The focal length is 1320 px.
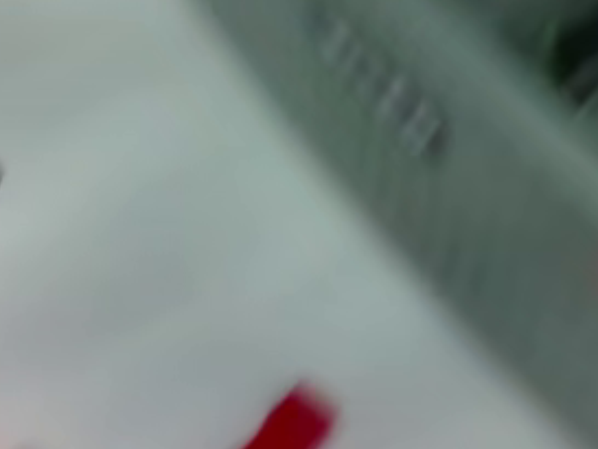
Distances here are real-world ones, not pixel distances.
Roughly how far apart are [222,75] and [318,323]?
0.320 feet

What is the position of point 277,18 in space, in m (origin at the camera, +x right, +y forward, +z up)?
(-0.006, 0.385, 0.060)

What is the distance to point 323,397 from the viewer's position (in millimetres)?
406

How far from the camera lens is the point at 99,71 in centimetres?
46.0

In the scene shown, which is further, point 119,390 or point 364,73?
point 119,390

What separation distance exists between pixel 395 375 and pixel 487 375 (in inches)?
1.10

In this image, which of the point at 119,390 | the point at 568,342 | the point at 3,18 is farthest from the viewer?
the point at 3,18

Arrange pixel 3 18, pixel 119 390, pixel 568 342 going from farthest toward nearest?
pixel 3 18 > pixel 119 390 > pixel 568 342

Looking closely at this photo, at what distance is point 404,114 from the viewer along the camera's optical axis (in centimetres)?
34.1

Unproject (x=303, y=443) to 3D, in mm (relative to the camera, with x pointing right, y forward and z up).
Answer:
(1, 394, -64)

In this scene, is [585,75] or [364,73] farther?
[585,75]

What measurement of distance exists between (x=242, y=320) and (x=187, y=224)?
38 millimetres

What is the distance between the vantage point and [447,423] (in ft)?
1.318

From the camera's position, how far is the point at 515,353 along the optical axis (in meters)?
0.385

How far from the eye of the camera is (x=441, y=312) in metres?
0.417

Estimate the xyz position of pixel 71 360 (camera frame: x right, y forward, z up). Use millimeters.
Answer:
(-70, 414, -42)

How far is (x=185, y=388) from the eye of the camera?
408mm

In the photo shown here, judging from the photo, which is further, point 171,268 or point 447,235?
point 171,268

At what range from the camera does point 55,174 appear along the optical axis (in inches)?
17.40

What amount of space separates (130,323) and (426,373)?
93 millimetres

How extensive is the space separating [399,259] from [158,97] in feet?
0.337

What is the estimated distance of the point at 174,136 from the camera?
44.7 centimetres

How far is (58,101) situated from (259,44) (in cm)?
8.1
